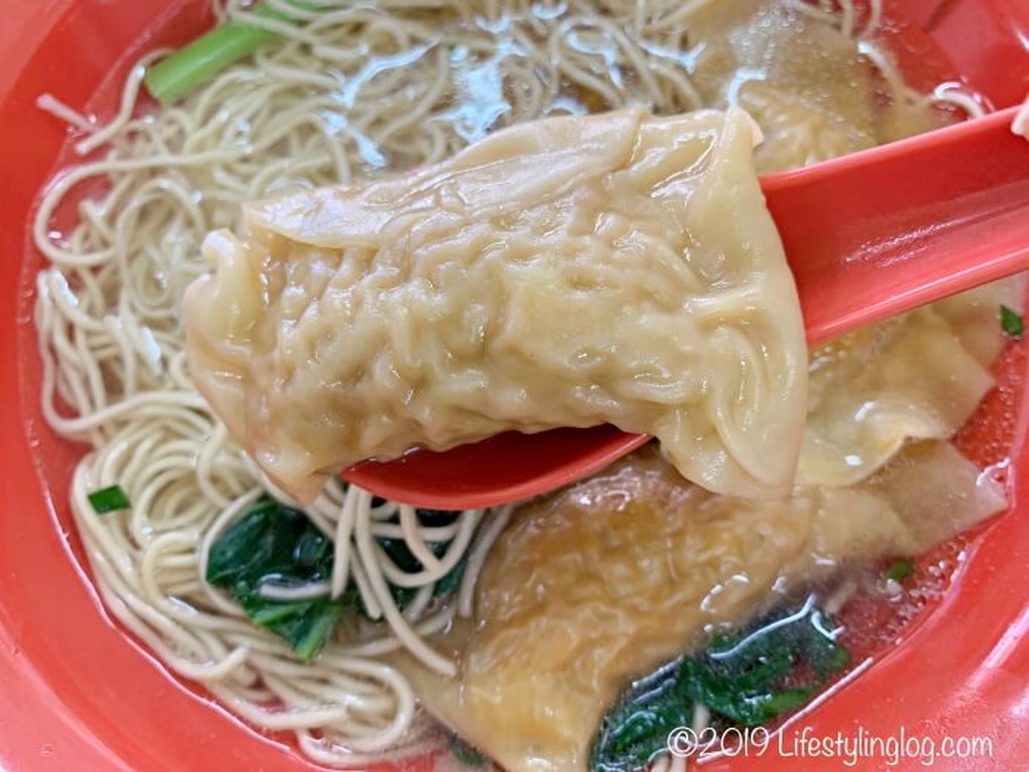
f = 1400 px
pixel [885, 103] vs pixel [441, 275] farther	pixel [885, 103]
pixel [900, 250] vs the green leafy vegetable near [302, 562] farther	the green leafy vegetable near [302, 562]
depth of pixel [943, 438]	0.251 m
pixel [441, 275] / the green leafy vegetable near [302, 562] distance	0.077 m
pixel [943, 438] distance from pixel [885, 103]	0.066 m
